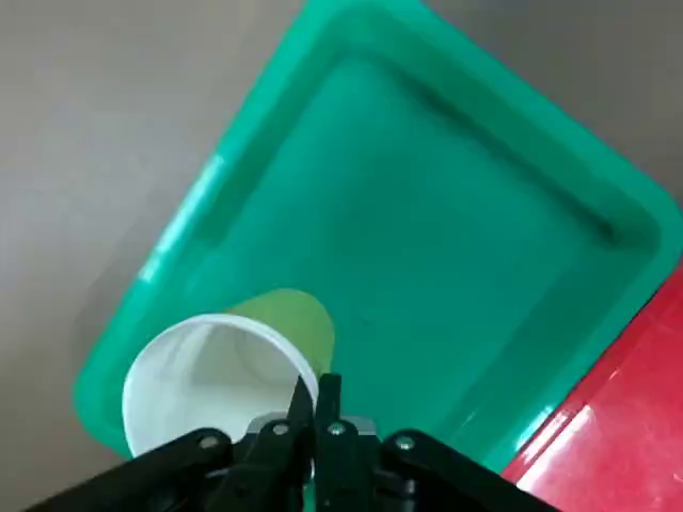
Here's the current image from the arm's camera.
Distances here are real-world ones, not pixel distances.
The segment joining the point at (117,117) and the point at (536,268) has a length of 28.5 cm.
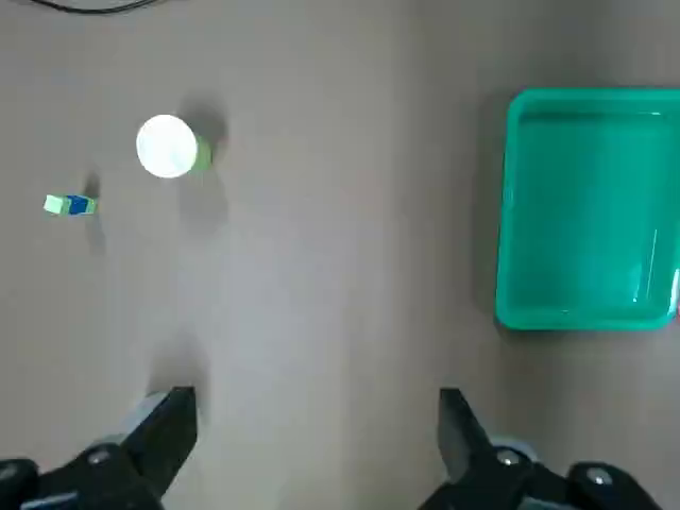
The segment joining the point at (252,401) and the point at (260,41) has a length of 53.0 cm.
